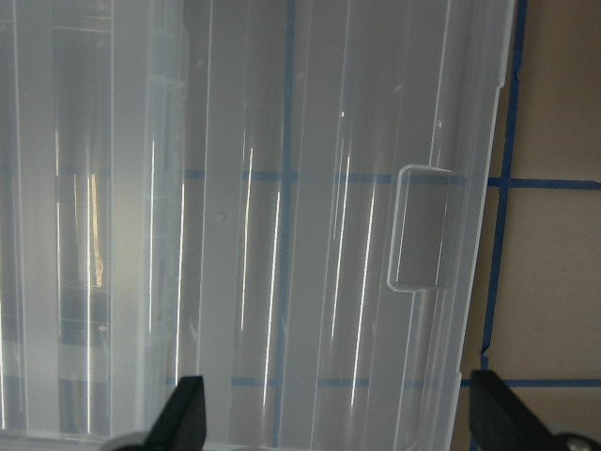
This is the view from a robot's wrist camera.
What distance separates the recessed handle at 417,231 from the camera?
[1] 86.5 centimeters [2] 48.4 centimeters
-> 2
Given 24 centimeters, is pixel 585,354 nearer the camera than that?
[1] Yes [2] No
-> 2
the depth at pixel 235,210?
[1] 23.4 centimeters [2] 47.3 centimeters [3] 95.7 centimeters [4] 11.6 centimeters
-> 2
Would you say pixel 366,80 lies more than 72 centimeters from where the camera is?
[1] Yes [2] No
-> 2
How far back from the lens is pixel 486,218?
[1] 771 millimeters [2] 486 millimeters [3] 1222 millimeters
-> 2
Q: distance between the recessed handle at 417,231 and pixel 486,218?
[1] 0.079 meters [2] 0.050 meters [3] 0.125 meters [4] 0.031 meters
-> 1
